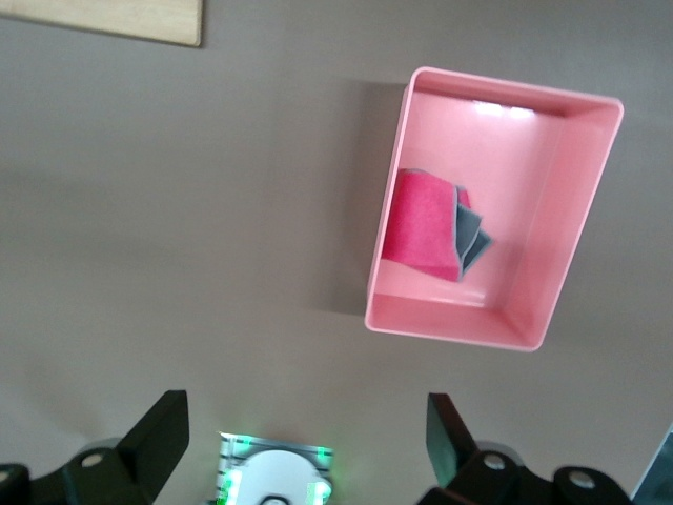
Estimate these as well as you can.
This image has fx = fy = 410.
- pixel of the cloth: column 421, row 223
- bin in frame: true
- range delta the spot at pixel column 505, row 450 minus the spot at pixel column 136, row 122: 7.1 inches
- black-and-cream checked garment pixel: no black-and-cream checked garment visible
